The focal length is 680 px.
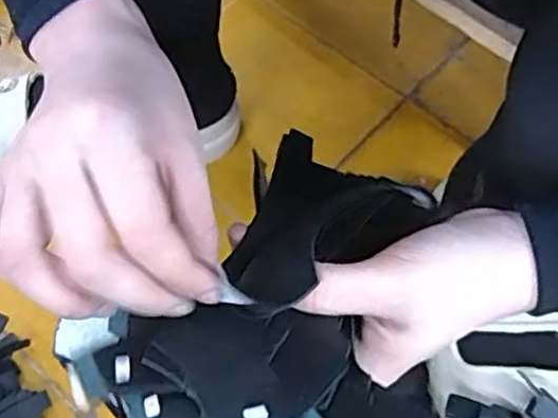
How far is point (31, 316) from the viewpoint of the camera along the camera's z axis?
1.706 feet

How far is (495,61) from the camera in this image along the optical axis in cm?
67.9

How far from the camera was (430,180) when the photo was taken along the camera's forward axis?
61.2 centimetres

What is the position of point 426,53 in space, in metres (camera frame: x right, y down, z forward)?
(0.136, -0.149, 0.675)

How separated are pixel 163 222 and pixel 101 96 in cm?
4.8

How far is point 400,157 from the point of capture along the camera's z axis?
62.1 centimetres

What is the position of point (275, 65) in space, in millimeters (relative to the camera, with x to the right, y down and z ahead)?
(-5, -137, 648)

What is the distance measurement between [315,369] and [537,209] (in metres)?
0.117

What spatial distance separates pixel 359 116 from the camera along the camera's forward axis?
0.628 metres

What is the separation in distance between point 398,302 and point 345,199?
0.076 meters

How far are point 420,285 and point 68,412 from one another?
1.063ft

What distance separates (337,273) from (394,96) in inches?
16.04

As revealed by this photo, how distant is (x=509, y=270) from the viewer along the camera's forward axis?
28.3 centimetres

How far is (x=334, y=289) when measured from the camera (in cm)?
26.9

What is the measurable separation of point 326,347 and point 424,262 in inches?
1.95

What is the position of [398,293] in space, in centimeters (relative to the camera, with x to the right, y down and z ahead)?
(4.4, 3.2, 27.0)

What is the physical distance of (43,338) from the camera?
0.514 m

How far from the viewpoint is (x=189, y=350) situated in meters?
0.247
